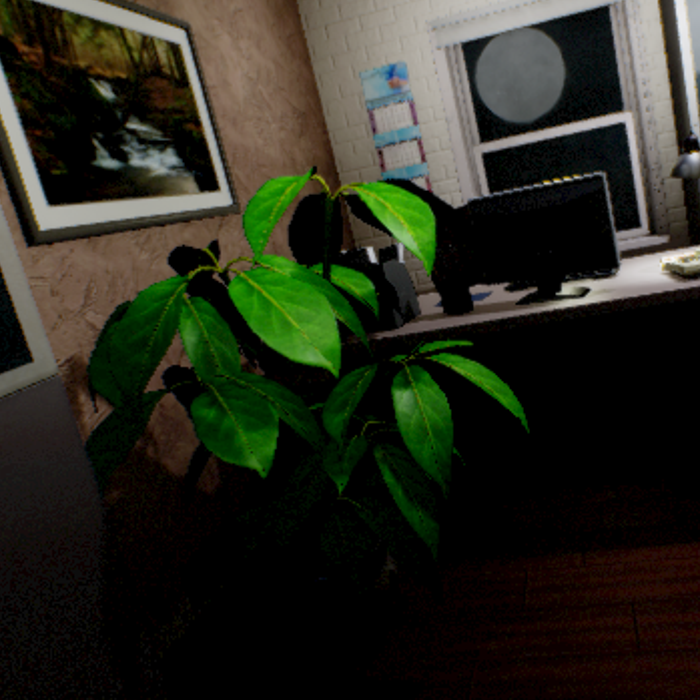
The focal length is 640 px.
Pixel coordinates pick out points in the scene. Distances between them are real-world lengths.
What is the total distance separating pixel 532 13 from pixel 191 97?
2313 mm

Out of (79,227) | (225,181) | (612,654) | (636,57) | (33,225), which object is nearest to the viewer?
(612,654)

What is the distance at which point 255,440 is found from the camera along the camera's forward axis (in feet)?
5.29

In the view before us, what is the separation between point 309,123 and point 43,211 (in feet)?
8.23

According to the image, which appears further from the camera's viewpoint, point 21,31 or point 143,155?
point 143,155

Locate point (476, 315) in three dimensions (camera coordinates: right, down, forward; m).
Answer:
(0.48, -0.13, 2.35)

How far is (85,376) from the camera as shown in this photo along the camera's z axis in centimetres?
227

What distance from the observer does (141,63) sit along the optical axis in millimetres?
2756

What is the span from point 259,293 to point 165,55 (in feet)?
6.06

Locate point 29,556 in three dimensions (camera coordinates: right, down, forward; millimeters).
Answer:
(-575, 377, 1324)

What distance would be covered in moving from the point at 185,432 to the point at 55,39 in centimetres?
147

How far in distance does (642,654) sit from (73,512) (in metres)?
1.49

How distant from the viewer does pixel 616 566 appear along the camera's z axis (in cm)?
210

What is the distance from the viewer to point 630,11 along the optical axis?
12.3ft

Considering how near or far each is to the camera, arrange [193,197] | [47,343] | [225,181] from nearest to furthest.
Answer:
[47,343] → [193,197] → [225,181]

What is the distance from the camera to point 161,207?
9.00 feet

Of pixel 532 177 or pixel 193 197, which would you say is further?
pixel 532 177

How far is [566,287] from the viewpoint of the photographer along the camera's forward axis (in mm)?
2322

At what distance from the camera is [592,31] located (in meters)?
4.02

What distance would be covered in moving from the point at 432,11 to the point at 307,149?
4.13 ft

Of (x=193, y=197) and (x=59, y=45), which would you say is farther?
(x=193, y=197)

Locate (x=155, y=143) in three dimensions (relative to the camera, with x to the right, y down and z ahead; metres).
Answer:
(-0.77, -0.86, 2.77)

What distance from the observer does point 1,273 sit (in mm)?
1357
